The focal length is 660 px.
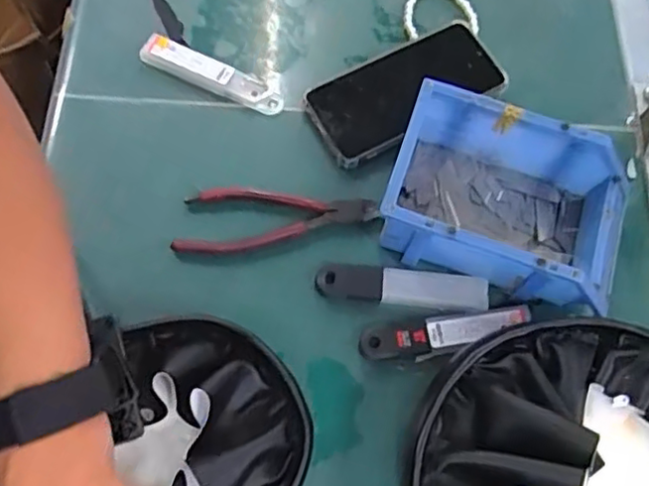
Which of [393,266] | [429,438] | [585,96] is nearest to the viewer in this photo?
[429,438]

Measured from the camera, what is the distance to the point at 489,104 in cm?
48.1

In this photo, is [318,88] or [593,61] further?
[593,61]

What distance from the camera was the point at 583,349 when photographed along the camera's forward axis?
1.423ft

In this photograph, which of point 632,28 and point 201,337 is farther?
point 632,28

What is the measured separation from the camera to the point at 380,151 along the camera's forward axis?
0.53 m

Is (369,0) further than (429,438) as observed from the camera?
Yes

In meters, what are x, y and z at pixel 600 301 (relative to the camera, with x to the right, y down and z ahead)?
(0.197, 0.041, 0.472)

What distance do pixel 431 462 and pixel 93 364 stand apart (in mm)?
210

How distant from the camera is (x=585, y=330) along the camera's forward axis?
1.422 feet

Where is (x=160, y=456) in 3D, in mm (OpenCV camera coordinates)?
(-99, 129, 399)

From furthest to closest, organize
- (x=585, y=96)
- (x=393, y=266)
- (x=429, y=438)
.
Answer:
(x=585, y=96) → (x=393, y=266) → (x=429, y=438)

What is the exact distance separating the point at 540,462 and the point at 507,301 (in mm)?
149

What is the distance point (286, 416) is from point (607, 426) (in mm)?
207

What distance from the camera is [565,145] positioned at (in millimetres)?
491

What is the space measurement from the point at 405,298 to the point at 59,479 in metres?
0.28

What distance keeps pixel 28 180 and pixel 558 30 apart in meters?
0.51

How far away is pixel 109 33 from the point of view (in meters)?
0.57

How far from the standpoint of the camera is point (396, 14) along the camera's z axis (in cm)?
59.6

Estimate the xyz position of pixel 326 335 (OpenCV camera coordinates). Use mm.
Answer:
(2, 68, 486)

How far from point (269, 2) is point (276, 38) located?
1.54 inches

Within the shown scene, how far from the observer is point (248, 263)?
0.50 meters

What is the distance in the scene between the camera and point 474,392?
42.3 centimetres
